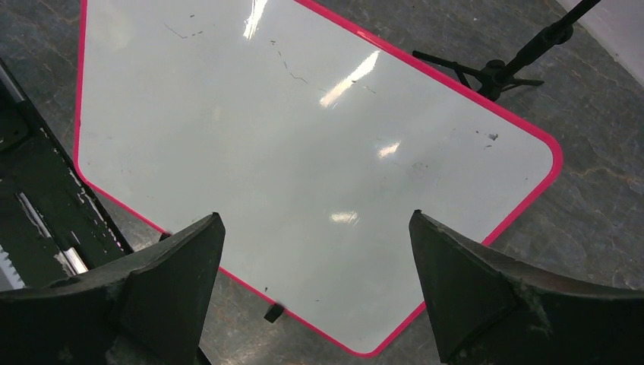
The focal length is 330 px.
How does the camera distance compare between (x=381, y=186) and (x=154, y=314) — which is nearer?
(x=154, y=314)

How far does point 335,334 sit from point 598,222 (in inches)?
15.03

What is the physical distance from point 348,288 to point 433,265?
0.762 feet

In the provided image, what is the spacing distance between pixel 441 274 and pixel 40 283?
486 millimetres

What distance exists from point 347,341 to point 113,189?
324mm

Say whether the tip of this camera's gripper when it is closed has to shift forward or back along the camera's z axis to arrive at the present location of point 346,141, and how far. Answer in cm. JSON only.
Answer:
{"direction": "forward", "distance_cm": 12.3}

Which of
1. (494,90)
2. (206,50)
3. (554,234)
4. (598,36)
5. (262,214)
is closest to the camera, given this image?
(206,50)

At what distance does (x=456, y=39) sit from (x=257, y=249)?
408 mm

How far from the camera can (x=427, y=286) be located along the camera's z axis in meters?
0.125

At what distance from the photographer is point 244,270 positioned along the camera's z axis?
373 millimetres

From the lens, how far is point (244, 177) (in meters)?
0.318

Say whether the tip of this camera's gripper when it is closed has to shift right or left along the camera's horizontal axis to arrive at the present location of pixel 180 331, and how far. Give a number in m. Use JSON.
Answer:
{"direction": "left", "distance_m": 0.042}

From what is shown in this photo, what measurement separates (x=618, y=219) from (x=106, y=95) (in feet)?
2.113

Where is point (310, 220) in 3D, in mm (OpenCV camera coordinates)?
(-10, 35, 315)

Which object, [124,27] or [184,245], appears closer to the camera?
[184,245]

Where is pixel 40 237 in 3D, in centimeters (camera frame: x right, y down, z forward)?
(-34.9, 6.7, 40.6)

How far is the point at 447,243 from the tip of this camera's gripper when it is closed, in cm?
6.2

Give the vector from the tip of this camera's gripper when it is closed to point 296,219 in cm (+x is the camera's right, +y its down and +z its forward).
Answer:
(-2.2, 1.8, 17.0)

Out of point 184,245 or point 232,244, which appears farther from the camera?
point 232,244

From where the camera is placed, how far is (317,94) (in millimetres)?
264

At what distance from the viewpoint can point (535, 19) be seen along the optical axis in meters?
0.489

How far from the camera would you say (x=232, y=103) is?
29.0cm

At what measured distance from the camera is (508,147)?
0.783 ft

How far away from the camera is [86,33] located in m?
0.309

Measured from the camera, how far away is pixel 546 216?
1.432 ft

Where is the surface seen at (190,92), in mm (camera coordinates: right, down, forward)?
(-119, -83, 299)

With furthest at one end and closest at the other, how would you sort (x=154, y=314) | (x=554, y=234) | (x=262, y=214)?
(x=554, y=234) > (x=262, y=214) > (x=154, y=314)
